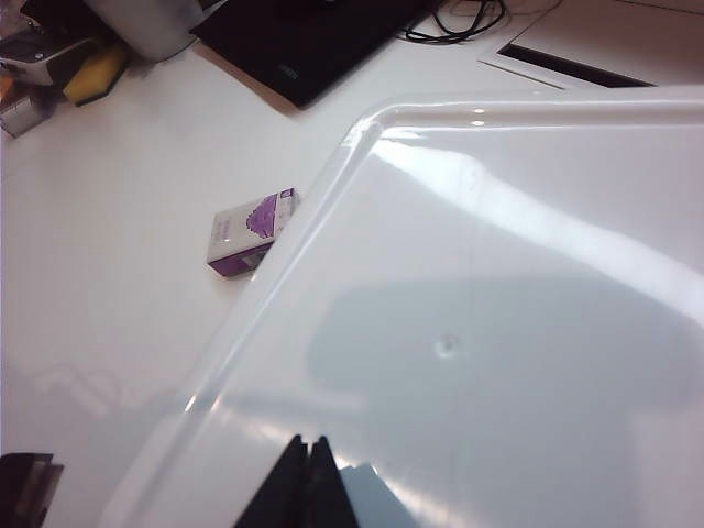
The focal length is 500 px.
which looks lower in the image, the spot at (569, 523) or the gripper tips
the spot at (569, 523)

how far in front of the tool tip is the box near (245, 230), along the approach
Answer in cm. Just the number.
28.0

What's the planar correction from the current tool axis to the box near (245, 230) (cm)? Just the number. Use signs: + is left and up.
(+8.4, -10.0)

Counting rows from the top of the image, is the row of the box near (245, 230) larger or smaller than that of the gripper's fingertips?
smaller

